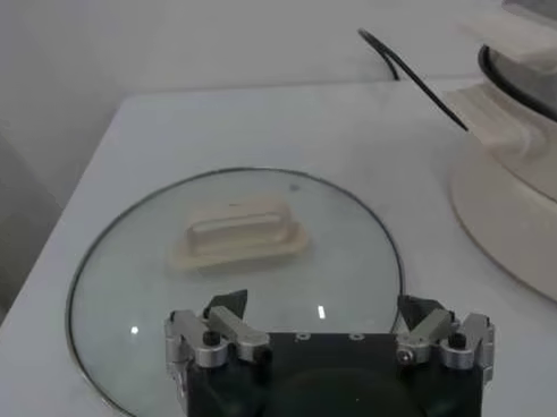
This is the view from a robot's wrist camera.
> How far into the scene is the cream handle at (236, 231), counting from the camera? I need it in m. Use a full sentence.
The camera sees the cream handle at (236, 231) at a depth of 0.296 metres.
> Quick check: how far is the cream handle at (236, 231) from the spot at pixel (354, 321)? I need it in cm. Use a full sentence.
The Euclidean distance from the cream handle at (236, 231) to the spot at pixel (354, 321) measures 11.6 centimetres.
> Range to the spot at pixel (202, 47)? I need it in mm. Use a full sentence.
The spot at pixel (202, 47) is at a depth of 569 millimetres.
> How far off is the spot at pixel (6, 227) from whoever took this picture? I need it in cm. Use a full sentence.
Along the camera's viewing axis, the spot at pixel (6, 227) is 74.5 centimetres out.
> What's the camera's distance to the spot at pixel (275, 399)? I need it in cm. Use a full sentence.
In this image, the depth of the spot at pixel (275, 399) is roughly 12.1 centimetres.
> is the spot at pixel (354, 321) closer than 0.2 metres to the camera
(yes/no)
No
